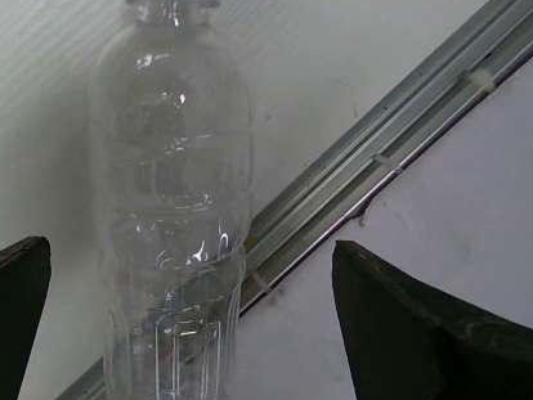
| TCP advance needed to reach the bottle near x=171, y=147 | 6cm. |
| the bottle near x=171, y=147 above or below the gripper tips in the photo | Above. |
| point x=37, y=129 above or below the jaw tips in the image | Above. |
